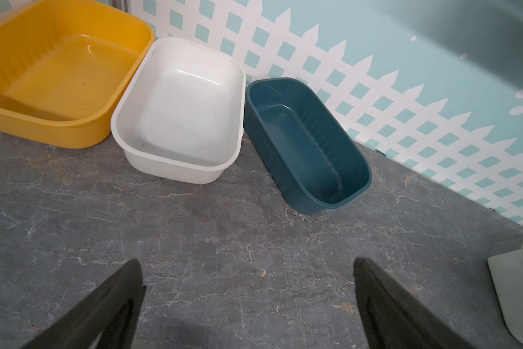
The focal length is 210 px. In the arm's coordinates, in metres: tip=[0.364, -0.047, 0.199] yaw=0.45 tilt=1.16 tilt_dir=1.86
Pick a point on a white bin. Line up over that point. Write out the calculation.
White bin: at (177, 115)
Spot straight below the gripper: (187, 307)
Error right in the picture ≈ -0.059 m
Error up in the picture ≈ 0.257 m
Picture right, in the arm's axes = (cos(yaw), sin(yaw)) = (cos(0.45), sin(0.45)) = (0.900, 0.435)
Picture up, in the arm's axes = (-sin(yaw), cos(yaw)) = (-0.435, 0.900)
Move = error right × picture right + error up × picture up = -0.059 × (0.900, 0.435) + 0.257 × (-0.435, 0.900) = (-0.165, 0.206) m
New position = tip + move = (0.364, -0.047) + (-0.165, 0.206) = (0.199, 0.159) m
Length of the move = √((-0.165)² + 0.206²) = 0.264 m
Lined up to begin with (within 0.02 m)? 0.264 ≥ 0.02, so no
